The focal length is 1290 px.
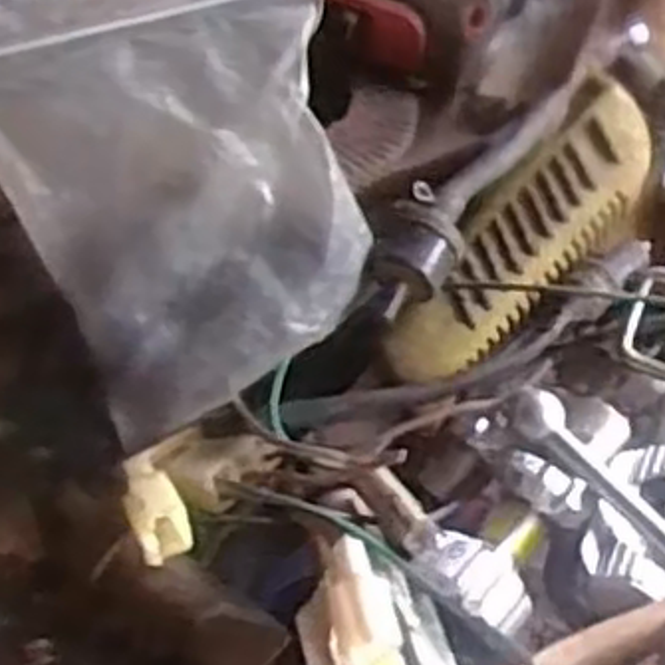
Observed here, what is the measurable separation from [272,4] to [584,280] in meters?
0.119

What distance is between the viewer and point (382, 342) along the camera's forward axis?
1.195 ft

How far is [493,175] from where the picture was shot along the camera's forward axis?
37.4 cm

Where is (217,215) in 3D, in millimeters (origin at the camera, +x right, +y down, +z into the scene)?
(-30, -31, 343)

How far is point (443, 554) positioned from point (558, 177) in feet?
0.403

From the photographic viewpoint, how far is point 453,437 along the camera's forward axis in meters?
0.361

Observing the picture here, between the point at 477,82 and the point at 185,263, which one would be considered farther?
the point at 477,82

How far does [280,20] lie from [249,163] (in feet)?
0.128

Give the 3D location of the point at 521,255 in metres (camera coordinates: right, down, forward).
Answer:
(0.055, -0.023, 0.372)

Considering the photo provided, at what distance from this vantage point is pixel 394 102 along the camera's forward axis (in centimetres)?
39.9

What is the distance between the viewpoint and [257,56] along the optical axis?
1.100 ft

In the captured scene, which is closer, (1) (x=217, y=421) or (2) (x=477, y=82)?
(1) (x=217, y=421)

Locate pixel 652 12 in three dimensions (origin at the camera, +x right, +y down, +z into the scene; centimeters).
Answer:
(11.0, -11.0, 43.7)

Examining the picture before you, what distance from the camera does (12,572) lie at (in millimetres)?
351

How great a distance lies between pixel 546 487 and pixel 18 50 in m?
0.176

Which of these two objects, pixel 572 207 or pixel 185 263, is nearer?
pixel 185 263

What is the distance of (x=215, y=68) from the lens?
33.6 centimetres

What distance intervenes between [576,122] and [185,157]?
0.127m

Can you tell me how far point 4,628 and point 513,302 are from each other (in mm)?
163

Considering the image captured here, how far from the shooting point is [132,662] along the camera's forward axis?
0.351 meters

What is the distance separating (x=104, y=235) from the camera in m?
0.339
